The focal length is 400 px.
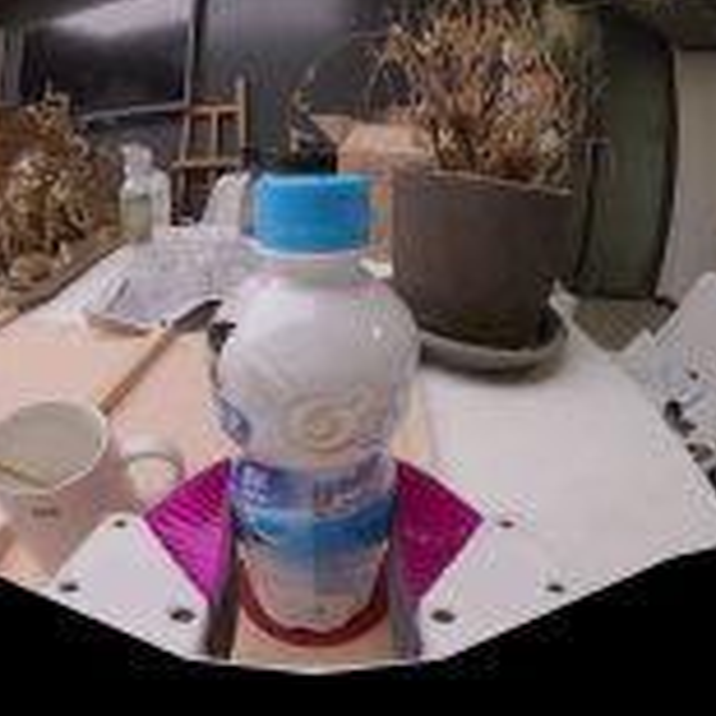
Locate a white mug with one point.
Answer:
(62, 473)

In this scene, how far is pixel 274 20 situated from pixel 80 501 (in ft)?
8.696

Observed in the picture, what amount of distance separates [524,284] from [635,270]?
3.591 metres

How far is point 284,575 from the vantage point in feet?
0.411

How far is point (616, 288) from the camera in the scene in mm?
3061

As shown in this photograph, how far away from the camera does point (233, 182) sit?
1.626 metres

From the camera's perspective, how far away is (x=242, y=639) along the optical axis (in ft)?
0.544

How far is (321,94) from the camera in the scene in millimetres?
2029

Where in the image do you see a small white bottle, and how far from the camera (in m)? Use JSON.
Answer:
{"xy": [145, 200], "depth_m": 0.715}

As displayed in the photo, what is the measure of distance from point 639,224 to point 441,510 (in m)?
3.835

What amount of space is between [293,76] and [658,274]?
3.633 m

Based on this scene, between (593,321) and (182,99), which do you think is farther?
(593,321)

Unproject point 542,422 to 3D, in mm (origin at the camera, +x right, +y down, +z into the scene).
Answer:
(181, 67, 363)

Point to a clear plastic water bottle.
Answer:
(316, 394)

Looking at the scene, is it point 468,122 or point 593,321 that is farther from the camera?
point 593,321

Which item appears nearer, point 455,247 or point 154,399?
point 154,399

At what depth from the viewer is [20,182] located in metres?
0.488

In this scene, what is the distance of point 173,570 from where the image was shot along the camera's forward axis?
7.9 cm

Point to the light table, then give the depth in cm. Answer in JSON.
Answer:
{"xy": [584, 441], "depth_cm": 33.7}

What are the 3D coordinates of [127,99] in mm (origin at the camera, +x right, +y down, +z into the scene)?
(-1423, -1587, 1820)

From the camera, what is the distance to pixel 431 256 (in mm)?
413

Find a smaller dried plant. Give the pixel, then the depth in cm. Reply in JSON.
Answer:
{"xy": [39, 219], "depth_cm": 54.1}
